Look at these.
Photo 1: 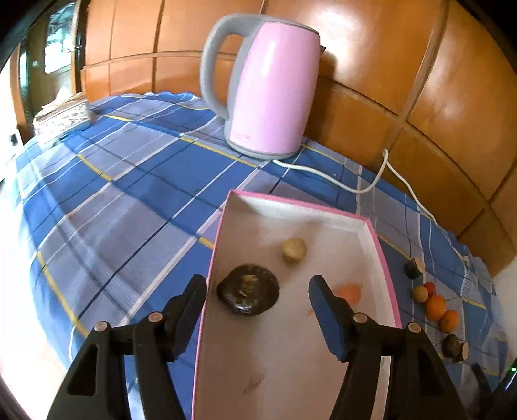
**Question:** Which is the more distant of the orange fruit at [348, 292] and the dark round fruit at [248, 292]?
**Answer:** the orange fruit

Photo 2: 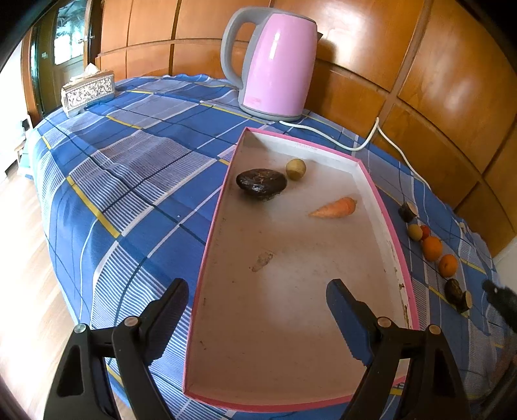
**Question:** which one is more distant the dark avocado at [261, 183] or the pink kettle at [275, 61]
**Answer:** the pink kettle

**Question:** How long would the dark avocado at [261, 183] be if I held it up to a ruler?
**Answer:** 5.1 cm

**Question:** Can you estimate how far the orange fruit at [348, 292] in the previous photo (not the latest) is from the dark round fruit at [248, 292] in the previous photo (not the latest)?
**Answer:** 10.3 cm

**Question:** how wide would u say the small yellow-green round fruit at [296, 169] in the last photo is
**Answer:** 2.6 cm

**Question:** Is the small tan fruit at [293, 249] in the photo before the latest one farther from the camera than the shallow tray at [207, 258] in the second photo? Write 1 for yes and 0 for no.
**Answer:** 1

